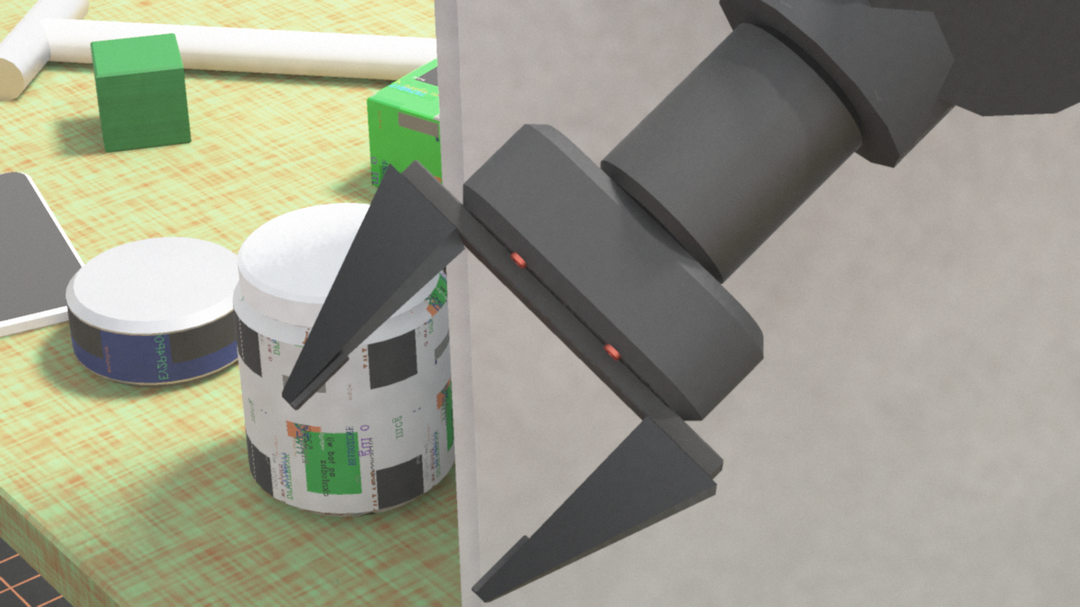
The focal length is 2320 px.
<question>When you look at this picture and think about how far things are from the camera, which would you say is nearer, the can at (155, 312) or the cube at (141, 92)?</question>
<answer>The nearer one is the can.</answer>
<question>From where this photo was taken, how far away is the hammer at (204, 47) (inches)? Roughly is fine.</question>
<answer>Approximately 52 inches.</answer>
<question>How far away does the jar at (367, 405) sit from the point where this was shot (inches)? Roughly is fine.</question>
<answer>36 inches from the camera.</answer>
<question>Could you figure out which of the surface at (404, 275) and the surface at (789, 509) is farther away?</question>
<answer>The surface at (789, 509), by depth.</answer>
